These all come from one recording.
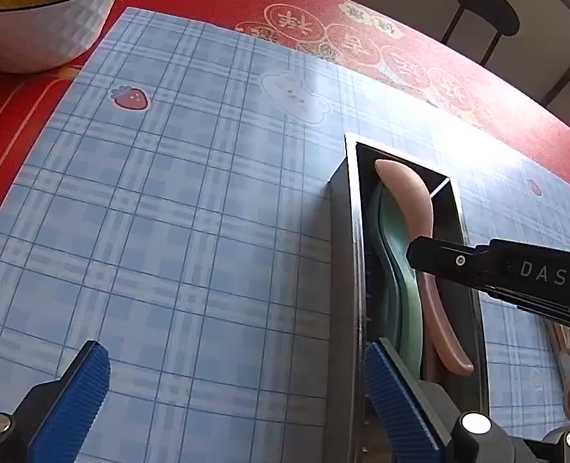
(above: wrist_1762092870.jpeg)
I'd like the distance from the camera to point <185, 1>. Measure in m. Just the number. 0.360
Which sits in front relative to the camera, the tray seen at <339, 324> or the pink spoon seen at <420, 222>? tray
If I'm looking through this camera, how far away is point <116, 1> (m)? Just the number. 0.324
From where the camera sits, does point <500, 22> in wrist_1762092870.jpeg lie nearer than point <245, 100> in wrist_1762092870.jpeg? No.
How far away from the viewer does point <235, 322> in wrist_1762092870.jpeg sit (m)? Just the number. 0.209
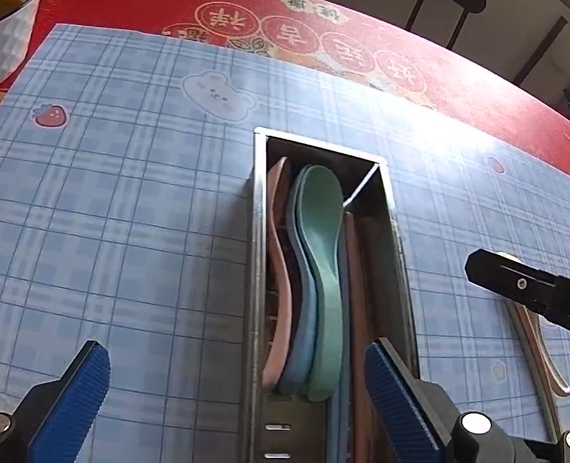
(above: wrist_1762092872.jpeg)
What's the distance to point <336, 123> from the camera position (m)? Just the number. 0.346
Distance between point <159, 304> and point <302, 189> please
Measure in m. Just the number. 0.112
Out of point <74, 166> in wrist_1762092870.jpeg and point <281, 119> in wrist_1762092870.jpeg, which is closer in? point <74, 166> in wrist_1762092870.jpeg
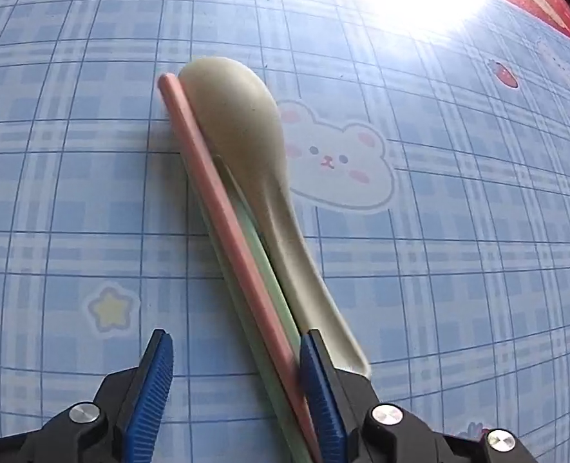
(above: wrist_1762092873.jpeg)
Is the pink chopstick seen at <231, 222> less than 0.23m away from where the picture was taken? Yes.
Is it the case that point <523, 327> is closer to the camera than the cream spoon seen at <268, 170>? No.
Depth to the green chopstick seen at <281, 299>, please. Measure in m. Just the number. 0.134
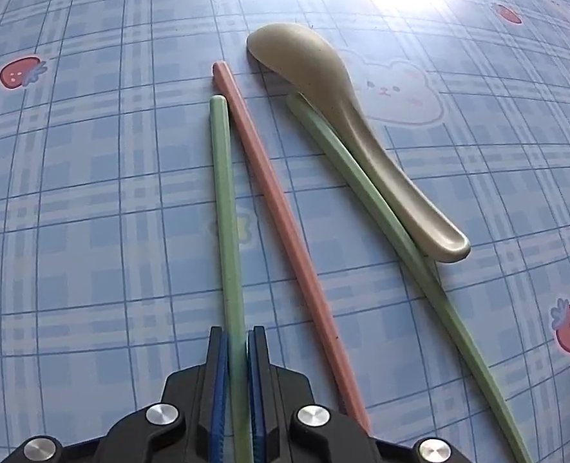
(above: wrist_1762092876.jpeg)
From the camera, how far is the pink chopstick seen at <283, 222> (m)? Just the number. 0.146
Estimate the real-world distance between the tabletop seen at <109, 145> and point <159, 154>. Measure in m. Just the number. 0.023
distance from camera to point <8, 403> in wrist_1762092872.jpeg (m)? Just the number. 0.151
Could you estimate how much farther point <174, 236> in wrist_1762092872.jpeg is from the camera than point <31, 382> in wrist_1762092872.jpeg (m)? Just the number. 0.073
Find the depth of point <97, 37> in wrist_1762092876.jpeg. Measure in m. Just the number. 0.179
